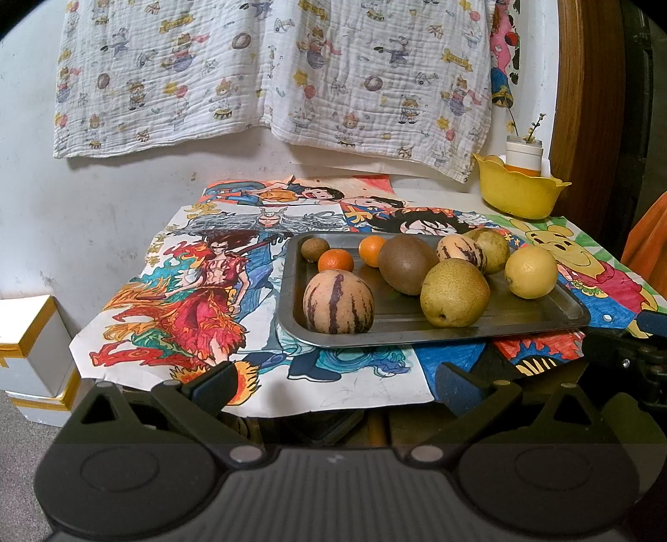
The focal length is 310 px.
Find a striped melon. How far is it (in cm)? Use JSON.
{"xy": [339, 303], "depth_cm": 20.3}
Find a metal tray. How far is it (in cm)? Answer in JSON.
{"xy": [399, 322], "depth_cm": 24.4}
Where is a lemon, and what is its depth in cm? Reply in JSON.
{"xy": [531, 269], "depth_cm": 26.0}
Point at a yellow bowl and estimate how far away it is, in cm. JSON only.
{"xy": [524, 196], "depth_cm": 48.7}
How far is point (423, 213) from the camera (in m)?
0.484
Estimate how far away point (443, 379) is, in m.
0.130
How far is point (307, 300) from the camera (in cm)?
21.5
